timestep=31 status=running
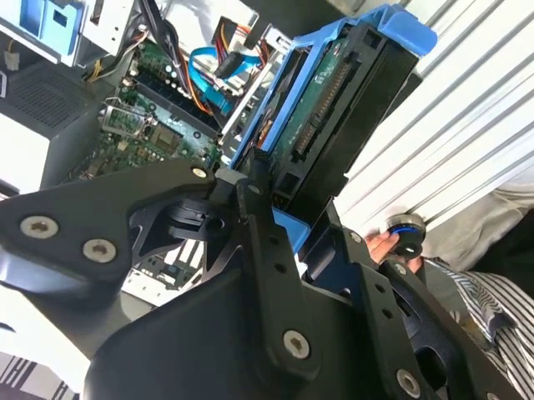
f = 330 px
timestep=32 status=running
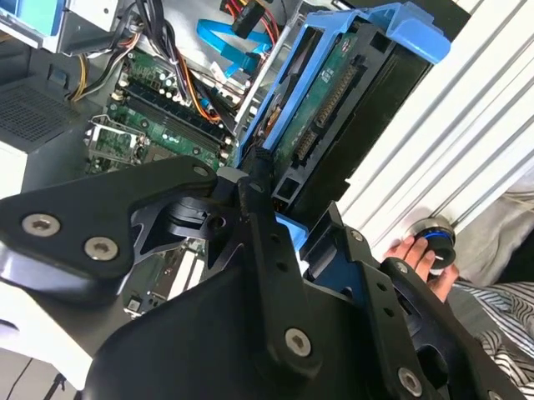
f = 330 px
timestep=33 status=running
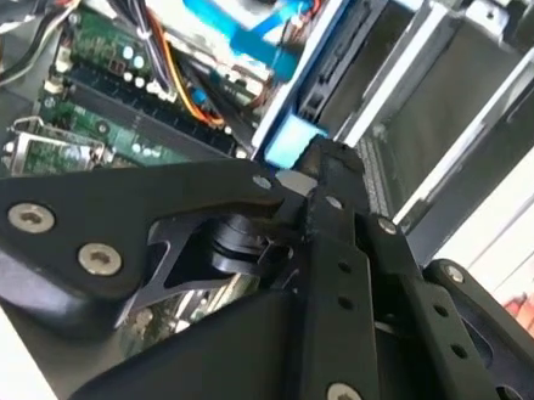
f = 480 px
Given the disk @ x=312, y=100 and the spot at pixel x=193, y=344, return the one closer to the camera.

Closer: the spot at pixel x=193, y=344

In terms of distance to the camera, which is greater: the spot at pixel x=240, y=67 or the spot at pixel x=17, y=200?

Looks like the spot at pixel x=240, y=67.

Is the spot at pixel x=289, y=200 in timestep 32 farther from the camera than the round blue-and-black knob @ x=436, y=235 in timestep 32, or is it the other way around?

The round blue-and-black knob @ x=436, y=235 in timestep 32 is the more distant one.

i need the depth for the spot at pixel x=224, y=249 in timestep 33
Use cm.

11.3 centimetres or so.

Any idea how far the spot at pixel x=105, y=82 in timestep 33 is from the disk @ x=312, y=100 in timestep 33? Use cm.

About 19.7 centimetres, straight-line.

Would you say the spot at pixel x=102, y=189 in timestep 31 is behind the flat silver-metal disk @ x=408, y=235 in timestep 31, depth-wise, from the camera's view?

Nope.

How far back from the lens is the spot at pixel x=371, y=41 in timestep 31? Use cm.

Somewhere near 11.5 centimetres.

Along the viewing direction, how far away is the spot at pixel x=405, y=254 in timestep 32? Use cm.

Roughly 49.9 centimetres.

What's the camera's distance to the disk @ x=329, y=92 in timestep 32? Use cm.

12.4 centimetres from the camera.

